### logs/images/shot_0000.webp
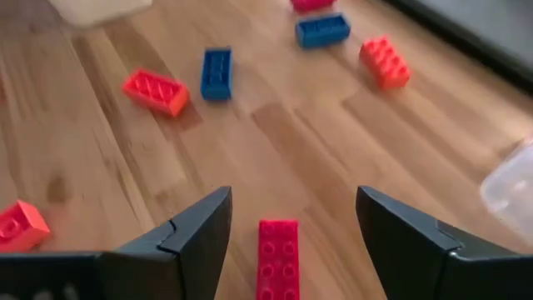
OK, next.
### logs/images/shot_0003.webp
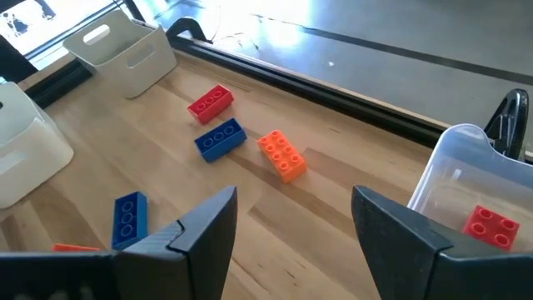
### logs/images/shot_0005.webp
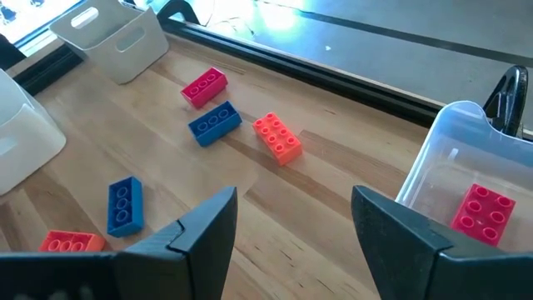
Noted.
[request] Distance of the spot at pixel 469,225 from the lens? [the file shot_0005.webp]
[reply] 21.7 cm
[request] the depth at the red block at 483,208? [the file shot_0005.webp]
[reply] 22.5 cm
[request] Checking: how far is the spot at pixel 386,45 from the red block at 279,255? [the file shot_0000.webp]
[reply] 27.1 cm
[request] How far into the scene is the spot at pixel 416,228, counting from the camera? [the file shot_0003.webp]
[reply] 6.9 cm
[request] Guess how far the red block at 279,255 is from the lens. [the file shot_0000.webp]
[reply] 20.2 cm
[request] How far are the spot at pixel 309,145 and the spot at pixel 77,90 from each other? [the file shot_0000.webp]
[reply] 28.2 cm
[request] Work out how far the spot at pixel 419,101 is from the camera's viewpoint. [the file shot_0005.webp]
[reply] 30.9 cm
